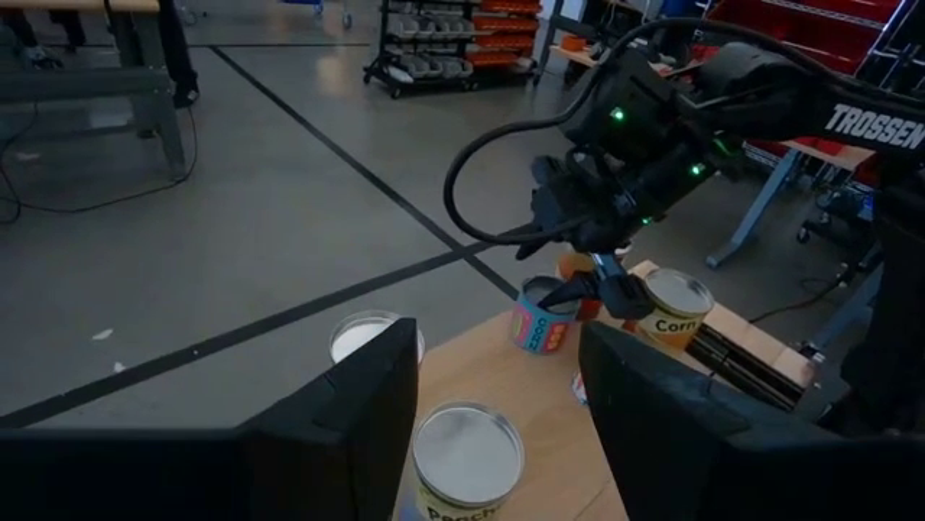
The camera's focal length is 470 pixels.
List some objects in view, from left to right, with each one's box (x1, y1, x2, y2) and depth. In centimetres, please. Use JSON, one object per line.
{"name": "metal can", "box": [330, 310, 425, 363], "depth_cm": 34.6}
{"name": "black shelf rack", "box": [363, 0, 535, 100], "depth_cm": 466.7}
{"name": "metal can", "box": [400, 402, 525, 521], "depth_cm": 27.9}
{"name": "wooden workbench", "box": [418, 304, 811, 521], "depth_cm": 38.6}
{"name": "orange storage bin", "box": [467, 52, 519, 67], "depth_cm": 478.3}
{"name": "orange storage bin", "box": [473, 16, 539, 32], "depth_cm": 467.8}
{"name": "orange storage bin", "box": [476, 36, 533, 49], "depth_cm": 485.1}
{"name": "orange storage bin", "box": [561, 35, 587, 52], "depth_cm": 324.8}

